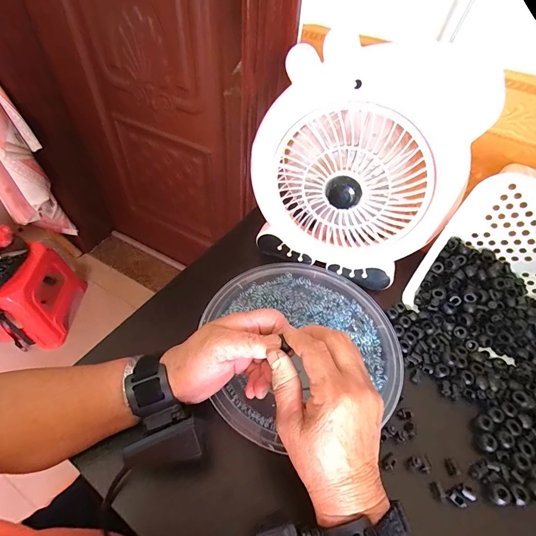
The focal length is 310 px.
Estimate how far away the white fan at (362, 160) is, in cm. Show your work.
Edge pixels: (448, 43), (363, 287)
Physical size ≈ 30.7 cm
Size in the image = √((448 − 363)² + (287 − 43)²) = 258 px
Distance = focal length × physical size / size in the image = 310 × 30.7 / 258 = 36.9 cm
